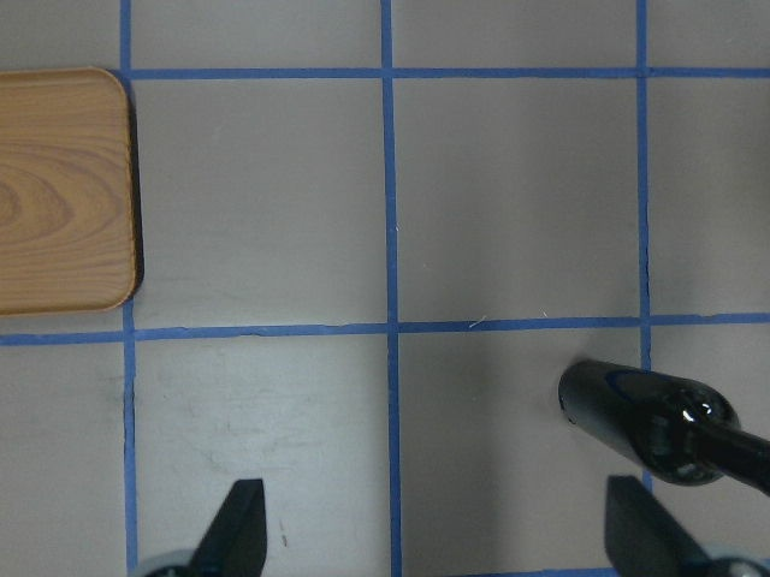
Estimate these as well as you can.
Right now, the bottle at (x=664, y=421) is 26 cm from the gripper tips.
